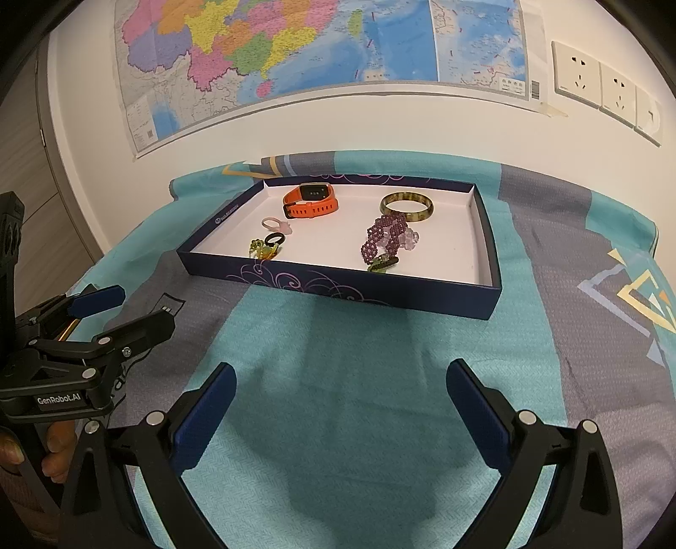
Q1. the depth at pixel <451, 186>, in millimeters? No need to be exact. Tell me briefly.
A1. Somewhere near 273 mm.

Q2. the depth at pixel <482, 274>, in millimeters? No need to be exact. Tell me briefly.
A2. Somewhere near 191 mm.

Q3. the depth at pixel <421, 365>, in millimeters? No need to be exact. Tell me briefly.
A3. Somewhere near 148 mm.

Q4. the depth at pixel <129, 400>, in millimeters? No need to be exact. Tell me briefly.
A4. Somewhere near 142 mm.

